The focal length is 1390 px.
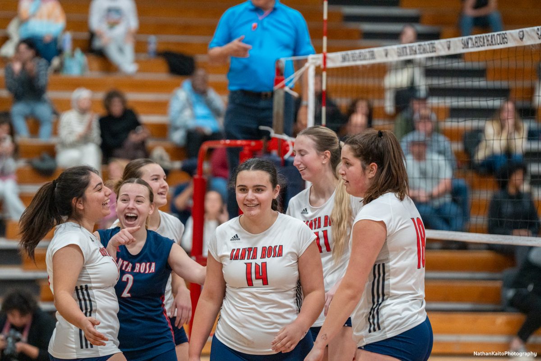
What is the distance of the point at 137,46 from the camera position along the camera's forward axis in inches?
960

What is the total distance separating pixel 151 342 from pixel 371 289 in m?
1.65

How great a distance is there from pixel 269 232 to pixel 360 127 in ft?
27.6

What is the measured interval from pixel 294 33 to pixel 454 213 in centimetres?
584

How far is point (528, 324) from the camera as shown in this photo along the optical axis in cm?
1534

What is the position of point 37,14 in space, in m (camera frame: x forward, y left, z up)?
(22.03, 3.70, 2.62)

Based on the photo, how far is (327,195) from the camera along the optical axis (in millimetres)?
8414

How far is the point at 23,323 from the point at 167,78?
9.63 meters

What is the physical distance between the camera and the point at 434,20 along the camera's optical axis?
25375mm

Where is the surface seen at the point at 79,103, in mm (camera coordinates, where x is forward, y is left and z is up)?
(19187, 2634, 1067)

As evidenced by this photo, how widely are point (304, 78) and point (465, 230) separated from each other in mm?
6026

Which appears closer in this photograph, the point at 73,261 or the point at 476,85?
the point at 73,261

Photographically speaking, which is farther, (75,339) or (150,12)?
(150,12)

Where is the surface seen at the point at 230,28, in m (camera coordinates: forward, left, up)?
(11.60, 0.33, 1.27)

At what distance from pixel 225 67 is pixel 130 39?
6.08 ft

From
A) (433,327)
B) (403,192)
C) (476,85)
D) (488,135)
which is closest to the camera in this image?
(403,192)

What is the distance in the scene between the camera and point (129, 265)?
7.72 meters

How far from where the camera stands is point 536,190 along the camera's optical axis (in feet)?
62.3

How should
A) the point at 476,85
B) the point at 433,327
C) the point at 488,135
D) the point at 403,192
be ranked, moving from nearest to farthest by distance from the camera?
the point at 403,192
the point at 433,327
the point at 488,135
the point at 476,85

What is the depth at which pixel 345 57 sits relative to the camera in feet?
37.7

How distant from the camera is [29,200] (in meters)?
18.8

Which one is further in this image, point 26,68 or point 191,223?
point 26,68

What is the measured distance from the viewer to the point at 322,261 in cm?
812
